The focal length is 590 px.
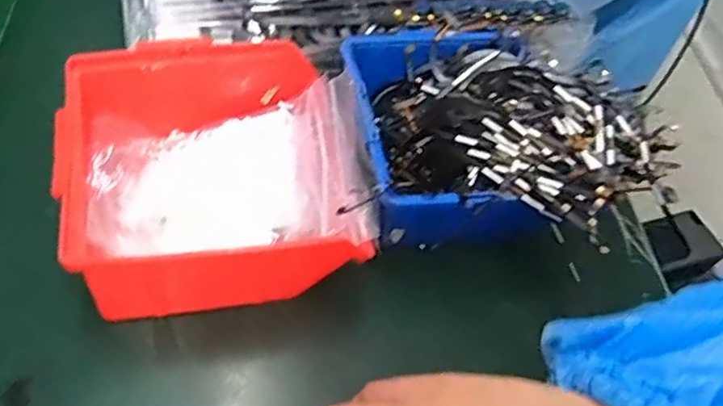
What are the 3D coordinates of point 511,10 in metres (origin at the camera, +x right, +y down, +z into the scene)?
(0.089, -0.118, 0.384)

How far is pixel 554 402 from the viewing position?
0.715 feet

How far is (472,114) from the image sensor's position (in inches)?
12.32

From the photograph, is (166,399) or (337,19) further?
(166,399)

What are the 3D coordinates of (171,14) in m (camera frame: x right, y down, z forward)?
(-0.125, -0.123, 0.375)

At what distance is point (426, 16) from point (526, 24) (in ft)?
0.21

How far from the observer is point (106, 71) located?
286 millimetres

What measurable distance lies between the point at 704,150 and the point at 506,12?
1.21 meters

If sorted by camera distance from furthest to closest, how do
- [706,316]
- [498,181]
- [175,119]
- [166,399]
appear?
[166,399] → [175,119] → [498,181] → [706,316]

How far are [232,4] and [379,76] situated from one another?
9.9cm

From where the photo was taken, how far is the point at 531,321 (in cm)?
35.4

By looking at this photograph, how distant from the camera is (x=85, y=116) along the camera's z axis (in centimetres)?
27.8

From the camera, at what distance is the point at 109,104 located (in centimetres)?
29.9

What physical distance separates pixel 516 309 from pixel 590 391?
130 millimetres

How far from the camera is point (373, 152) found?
0.29 meters

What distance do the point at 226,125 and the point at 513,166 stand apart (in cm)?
15.1

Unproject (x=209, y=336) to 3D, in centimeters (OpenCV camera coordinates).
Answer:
(-7.7, 6.7, 28.9)

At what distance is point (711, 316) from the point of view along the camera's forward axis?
22.2 centimetres

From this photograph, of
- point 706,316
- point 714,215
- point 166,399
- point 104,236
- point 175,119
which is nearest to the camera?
point 706,316

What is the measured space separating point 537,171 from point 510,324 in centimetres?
10.9

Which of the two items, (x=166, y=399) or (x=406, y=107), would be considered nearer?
(x=406, y=107)

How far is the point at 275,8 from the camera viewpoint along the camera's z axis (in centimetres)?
35.4

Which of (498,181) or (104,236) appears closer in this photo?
(104,236)
